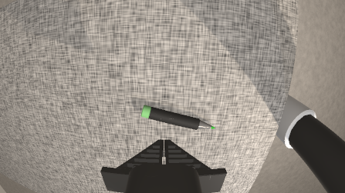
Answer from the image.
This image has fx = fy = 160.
(1) Say whether the marker seen at 174,118 is located less than 10 centimetres from the camera that shot this. Reply YES or NO.
Solution: NO
(2) Say whether the spot at pixel 36,169 is located less than 17 centimetres from the camera that shot this. Reply YES or NO.
Solution: NO
(3) Say whether the spot at pixel 321,81 is located less than 220 centimetres from the camera that shot this. Reply YES or NO.
Solution: YES
(4) Say whether the spot at pixel 277,3 is located less than 40 centimetres from the camera that shot this. Reply YES or NO.
Solution: YES
(5) Say whether the spot at pixel 269,117 is located less than 10 centimetres from the camera that shot this. Reply YES or NO.
Solution: NO
(6) Say whether the spot at pixel 251,160 is located less than 57 centimetres from the camera that shot this. Reply YES or NO.
Solution: YES
